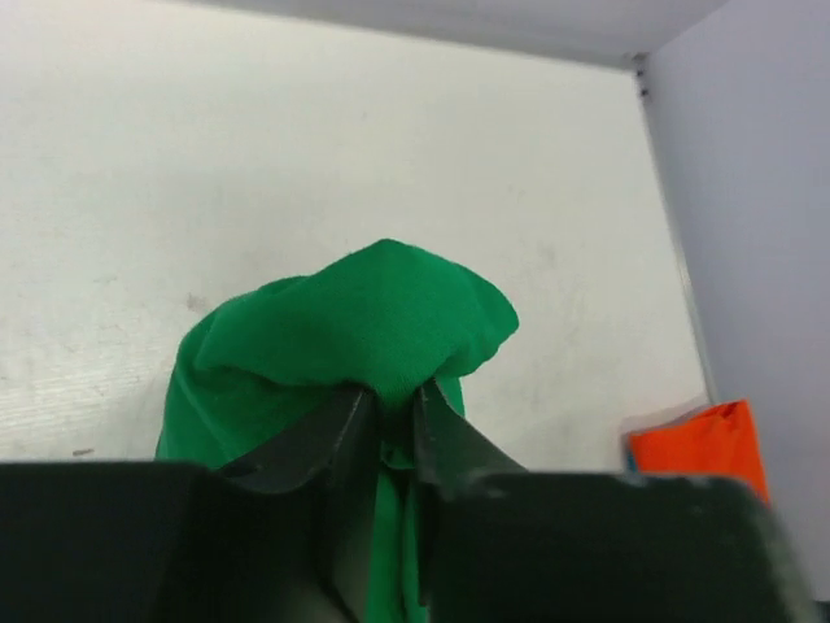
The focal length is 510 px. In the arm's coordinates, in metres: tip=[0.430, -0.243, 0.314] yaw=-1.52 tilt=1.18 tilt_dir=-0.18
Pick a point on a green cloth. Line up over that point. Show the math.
Green cloth: at (393, 317)
Where the gripper would land: (395, 376)
Offset right in the image: about -0.010 m
Offset up in the image: about 0.013 m
Image right, in the arm's axes = (cos(yaw), sin(yaw)) = (cos(-1.52), sin(-1.52)) = (0.051, -0.999)
Image up, in the arm's axes = (-sin(yaw), cos(yaw)) = (0.999, 0.051)
Move = offset right * image right + offset up * image up = -0.010 * (0.051, -0.999) + 0.013 * (0.999, 0.051) = (0.012, 0.011) m
Goal = tip + move = (0.430, -0.243) + (0.012, 0.011) = (0.442, -0.232) m
Distance to move = sqrt(0.012^2 + 0.011^2) = 0.016 m
Already lined up (within 0.02 m)? 0.016 < 0.02, so yes
